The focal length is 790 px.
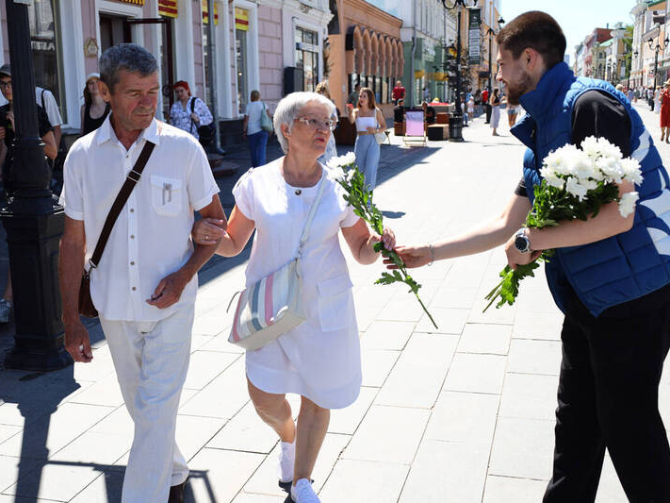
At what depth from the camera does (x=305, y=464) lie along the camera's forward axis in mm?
3202

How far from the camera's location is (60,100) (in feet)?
45.6

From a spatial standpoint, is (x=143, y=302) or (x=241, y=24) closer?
(x=143, y=302)

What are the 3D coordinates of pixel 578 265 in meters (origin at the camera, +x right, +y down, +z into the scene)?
(0.79, 0.05, 2.58)

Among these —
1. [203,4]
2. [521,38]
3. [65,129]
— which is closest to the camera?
[521,38]

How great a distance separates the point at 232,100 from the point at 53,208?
52.2 feet

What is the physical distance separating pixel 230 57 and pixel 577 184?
19.2m

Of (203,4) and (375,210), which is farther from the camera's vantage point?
(203,4)

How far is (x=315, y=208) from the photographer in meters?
3.07

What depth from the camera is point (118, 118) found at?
2909 millimetres

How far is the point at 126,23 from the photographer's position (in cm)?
1598

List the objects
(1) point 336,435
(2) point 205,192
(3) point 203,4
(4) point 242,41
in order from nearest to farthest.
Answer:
(2) point 205,192, (1) point 336,435, (3) point 203,4, (4) point 242,41

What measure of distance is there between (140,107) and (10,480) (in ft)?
6.12

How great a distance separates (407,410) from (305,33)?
80.6ft

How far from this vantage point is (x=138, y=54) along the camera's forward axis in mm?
2825

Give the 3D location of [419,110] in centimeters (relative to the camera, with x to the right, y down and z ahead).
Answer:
(254, -421, 2373)

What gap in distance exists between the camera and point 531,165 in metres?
2.80

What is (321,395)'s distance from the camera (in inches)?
122

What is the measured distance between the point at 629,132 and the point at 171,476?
2.20 meters

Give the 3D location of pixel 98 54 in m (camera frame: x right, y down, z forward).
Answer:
(-4.37, -3.64, 14.51)

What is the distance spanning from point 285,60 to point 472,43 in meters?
20.1

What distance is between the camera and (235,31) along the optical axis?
20.9m

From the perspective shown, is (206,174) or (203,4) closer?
(206,174)
